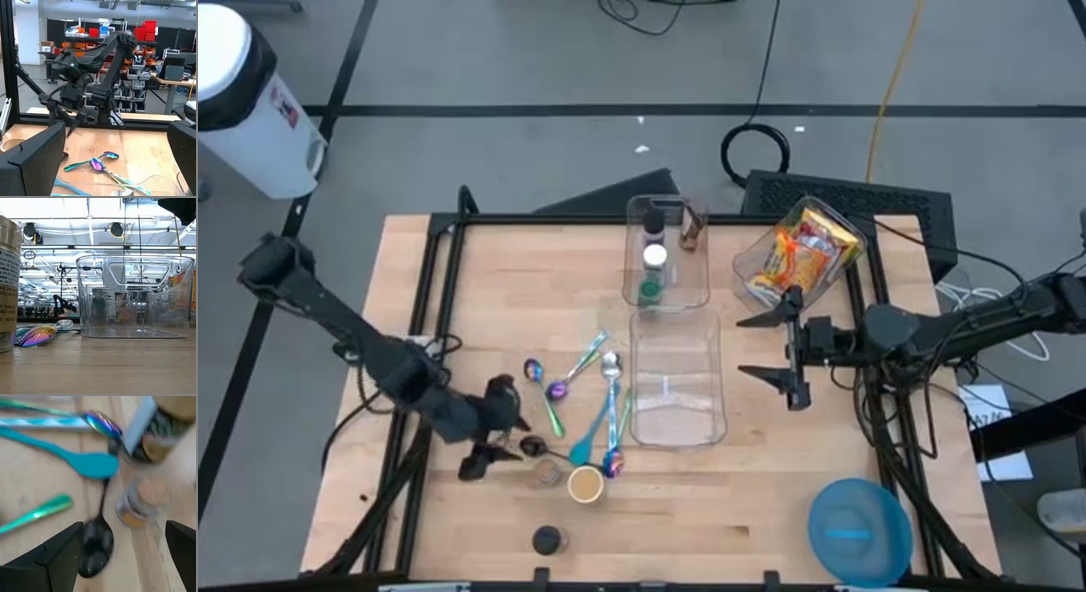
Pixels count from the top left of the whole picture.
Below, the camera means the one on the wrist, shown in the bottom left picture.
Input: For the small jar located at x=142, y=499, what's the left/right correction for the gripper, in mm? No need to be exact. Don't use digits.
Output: Nineteen millimetres right.
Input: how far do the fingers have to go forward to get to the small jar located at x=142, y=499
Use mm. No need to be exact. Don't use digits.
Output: Thirty-seven millimetres.
